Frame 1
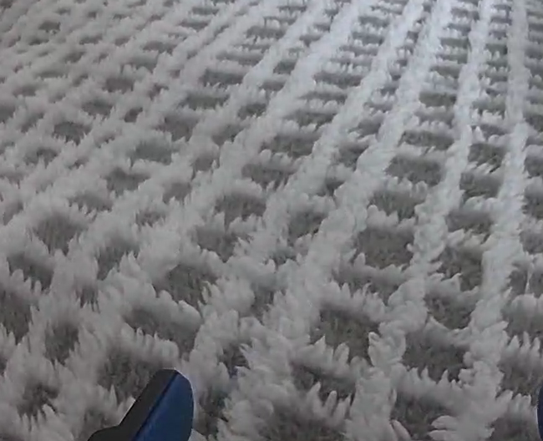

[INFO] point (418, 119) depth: 0.229 m
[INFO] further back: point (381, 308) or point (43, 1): Point (43, 1)
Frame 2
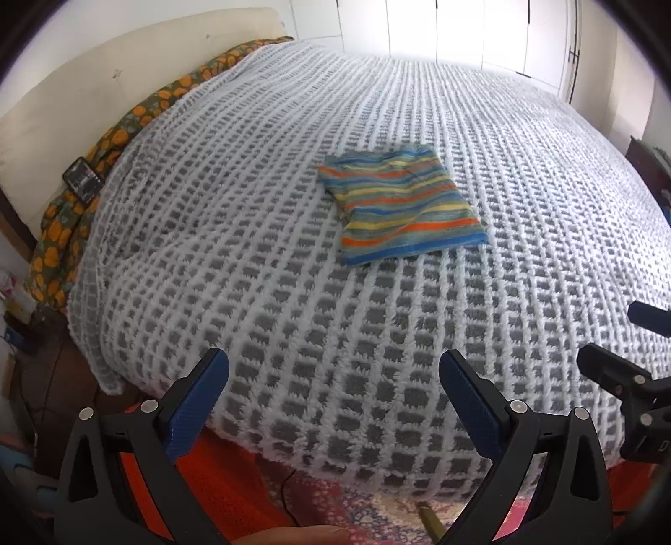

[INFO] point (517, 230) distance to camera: 0.339 m
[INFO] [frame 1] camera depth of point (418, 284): 0.161 m
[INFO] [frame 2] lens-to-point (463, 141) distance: 0.510 m
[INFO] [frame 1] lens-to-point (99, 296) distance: 0.166 m
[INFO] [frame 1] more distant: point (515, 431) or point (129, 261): Point (129, 261)
